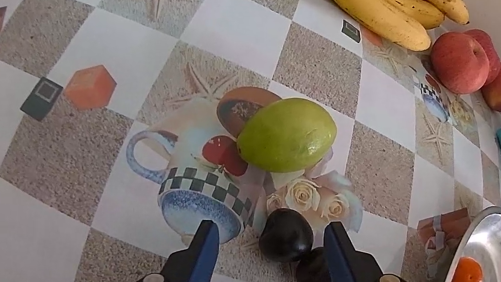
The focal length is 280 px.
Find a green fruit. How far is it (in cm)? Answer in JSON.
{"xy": [287, 135], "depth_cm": 13.7}
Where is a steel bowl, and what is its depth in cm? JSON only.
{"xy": [491, 240], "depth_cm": 22.8}
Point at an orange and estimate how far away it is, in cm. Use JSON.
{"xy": [468, 273], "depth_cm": 17.2}
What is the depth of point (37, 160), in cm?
11.3
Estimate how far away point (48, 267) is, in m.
0.101
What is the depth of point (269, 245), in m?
0.135
